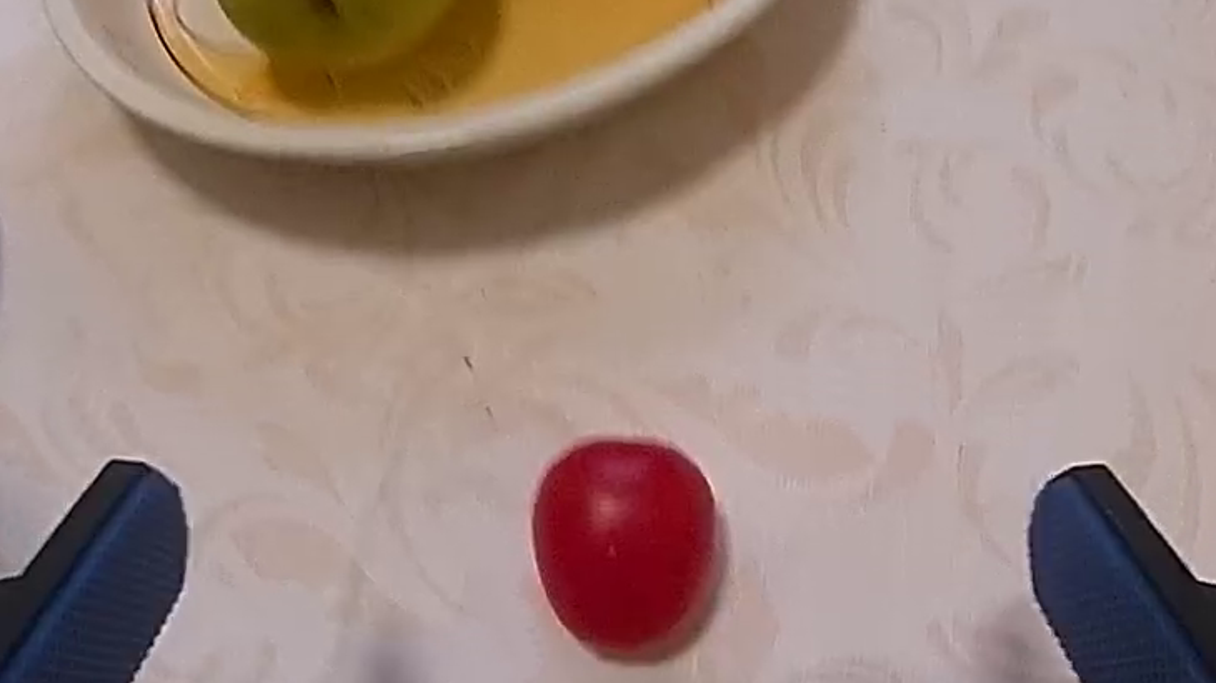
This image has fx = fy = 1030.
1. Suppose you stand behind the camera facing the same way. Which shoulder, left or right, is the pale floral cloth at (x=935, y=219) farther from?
left
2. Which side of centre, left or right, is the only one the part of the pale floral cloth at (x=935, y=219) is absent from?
left
